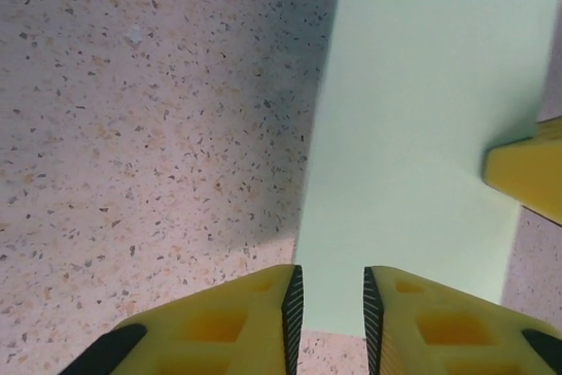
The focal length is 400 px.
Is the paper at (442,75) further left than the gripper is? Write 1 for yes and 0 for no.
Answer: 0
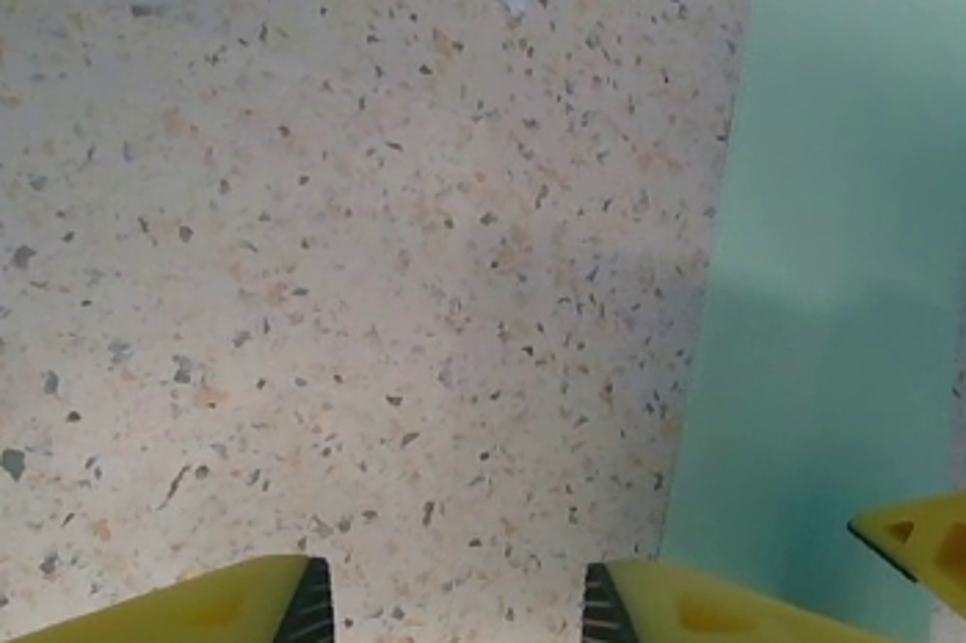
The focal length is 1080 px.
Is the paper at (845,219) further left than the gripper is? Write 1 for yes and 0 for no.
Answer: 0
